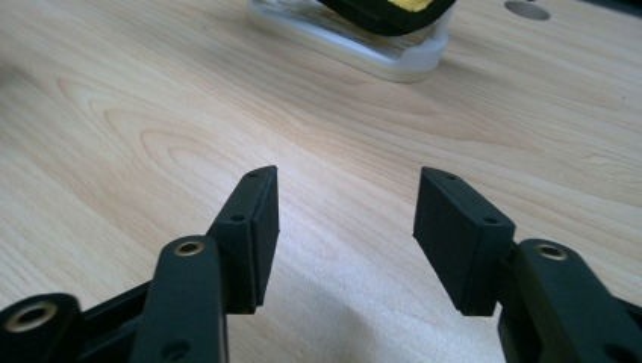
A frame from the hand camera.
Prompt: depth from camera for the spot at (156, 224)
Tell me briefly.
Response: Approximately 14.5 centimetres.

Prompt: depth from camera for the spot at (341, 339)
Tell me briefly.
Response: Approximately 12.2 centimetres.

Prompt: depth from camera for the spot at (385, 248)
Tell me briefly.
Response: Approximately 14.8 centimetres.

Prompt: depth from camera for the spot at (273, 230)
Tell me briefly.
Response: Approximately 9.5 centimetres.

